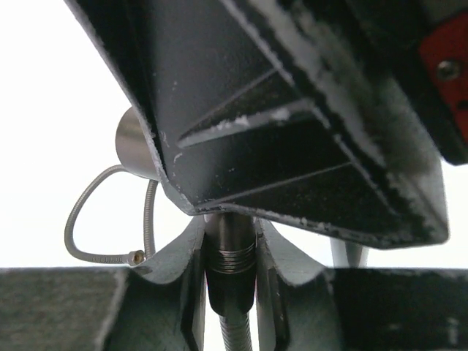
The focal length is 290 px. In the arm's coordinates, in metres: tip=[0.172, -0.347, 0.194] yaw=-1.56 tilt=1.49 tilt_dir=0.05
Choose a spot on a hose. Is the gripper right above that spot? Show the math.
Hose: at (77, 254)
Spot straight below the gripper: (232, 211)
Offset right in the image ≈ -0.392 m
Offset up in the image ≈ 0.096 m, after correcting for the viewing angle (in raw pixels, the point is below the landing spot)
Image right, in the arm's axes = (cos(yaw), sin(yaw)) = (cos(-1.56), sin(-1.56)) = (0.011, -1.000)
Image up, in the arm's axes = (-sin(yaw), cos(yaw)) = (1.000, 0.011)
Move = offset right × image right + offset up × image up = -0.392 × (0.011, -1.000) + 0.096 × (1.000, 0.011) = (0.092, 0.393) m
New position = tip + move = (0.172, -0.347) + (0.092, 0.393) = (0.264, 0.046) m
Length of the move = √(0.092² + 0.393²) = 0.404 m
Lined up (within 0.02 m)? 0.404 ≥ 0.02, so no
